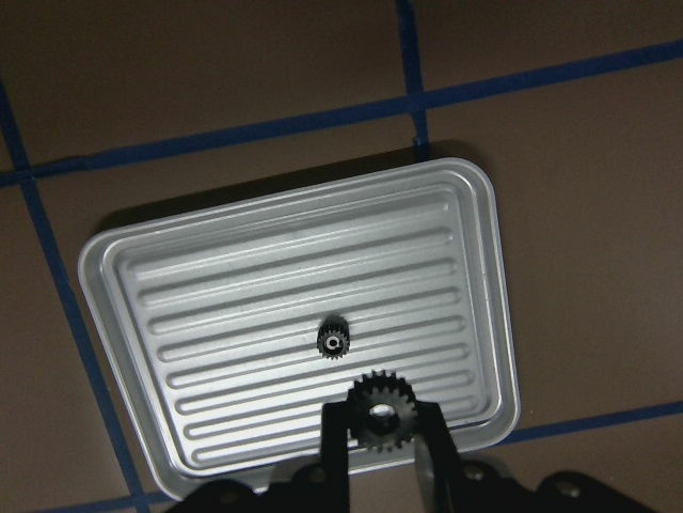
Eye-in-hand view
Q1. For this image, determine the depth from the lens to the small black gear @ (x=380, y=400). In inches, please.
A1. 6.0in.

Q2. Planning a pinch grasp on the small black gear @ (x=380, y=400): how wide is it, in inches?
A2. 0.8in.

